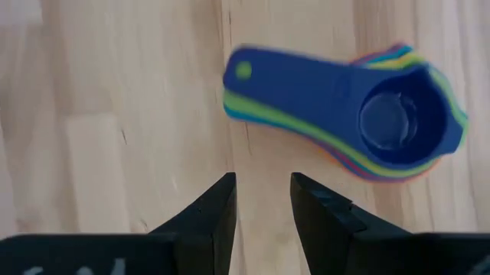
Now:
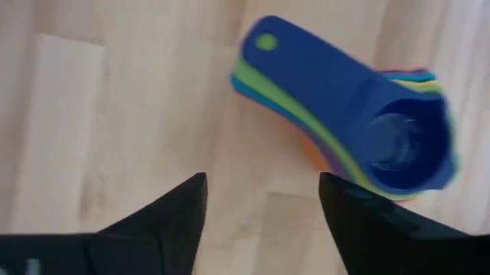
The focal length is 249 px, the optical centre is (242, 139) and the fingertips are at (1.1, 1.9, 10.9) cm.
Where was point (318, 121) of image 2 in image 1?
[310, 125]
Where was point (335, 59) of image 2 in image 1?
[308, 67]
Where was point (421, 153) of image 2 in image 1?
[422, 124]
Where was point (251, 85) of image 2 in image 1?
[241, 109]
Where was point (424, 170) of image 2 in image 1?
[431, 138]
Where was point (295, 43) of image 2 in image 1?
[268, 65]
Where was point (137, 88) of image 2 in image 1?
[150, 136]
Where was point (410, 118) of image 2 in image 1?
[399, 93]
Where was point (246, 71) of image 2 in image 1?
[233, 99]
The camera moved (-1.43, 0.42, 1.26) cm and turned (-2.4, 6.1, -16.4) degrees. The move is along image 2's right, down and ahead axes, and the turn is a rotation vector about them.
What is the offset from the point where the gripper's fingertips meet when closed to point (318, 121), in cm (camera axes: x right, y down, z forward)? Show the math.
In image 1: (310, 125)
Lens distortion: small
Corrected for the turn = (310, 125) rotated by (2.4, -6.1, 16.4) degrees = (285, 131)
Shift in x = 285 - 318 = -33 px
Pixels from centre = 285 - 242 = 43 px
Depth = (focal length * move right - pixels from centre * move ahead) / shift = (249 * (-1.43) - 43 * 1.26) / (-33) = (-356.07 - 54.18) / (-33) = -410.25 / (-33) = 12.4 cm
Right of the camera = (x - centre x) * depth / focal length = (318 - 242) * 12.4 / 249 = 3.8 cm
Down from the camera = (y - centre y) * depth / focal length = (121 - 139) * 12.4 / 249 = -0.9 cm
From the fingertips = (right, down, depth) - fingertips = (3.8, -0.9, 12.4) - (1.1, 1.9, 10.9) = (2.7, -2.8, 1.5) cm
Between the fingers? no
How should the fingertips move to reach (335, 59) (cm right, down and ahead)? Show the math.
In image 1: (308, 67)
Lens distortion: small
Corrected for the turn = (308, 67) rotated by (2.4, -6.1, 16.4) degrees = (300, 75)
Shift in x = 300 - 335 = -35 px
Pixels from centre = 300 - 242 = 58 px
Depth = (focal length * move right - pixels from centre * move ahead) / shift = (249 * (-1.43) - 58 * 1.26) / (-35) = (-356.07 - 73.08) / (-35) = -429.15 / (-35) = 12.3 cm
Right of the camera = (x - centre x) * depth / focal length = (335 - 242) * 12.3 / 249 = 4.6 cm
Down from the camera = (y - centre y) * depth / focal length = (59 - 139) * 12.3 / 249 = -4.0 cm
From the fingertips = (right, down, depth) - fingertips = (4.6, -4.0, 12.3) - (1.1, 1.9, 10.9) = (3.5, -5.9, 1.4) cm
Between the fingers? no
